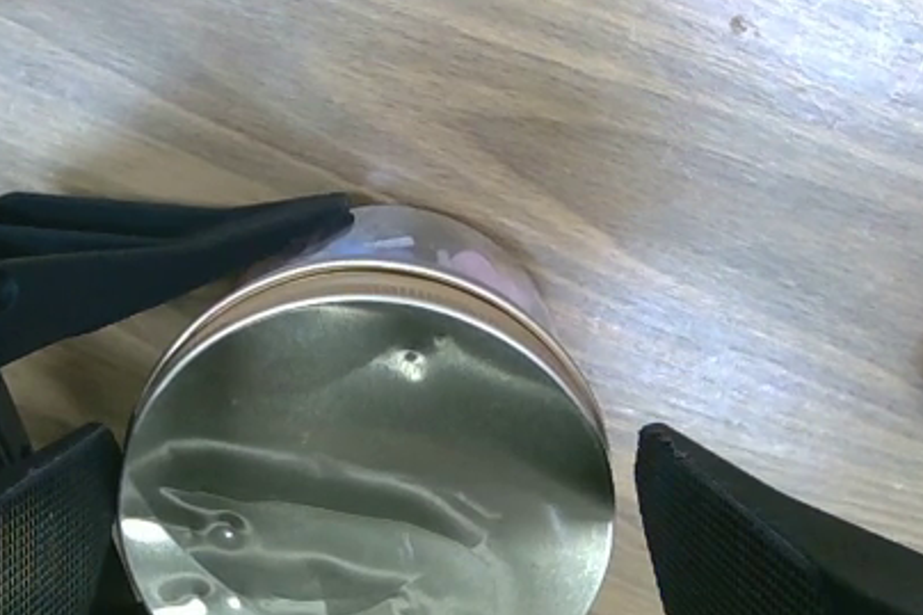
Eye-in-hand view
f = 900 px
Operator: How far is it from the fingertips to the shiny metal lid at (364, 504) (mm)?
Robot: approx. 10 millimetres
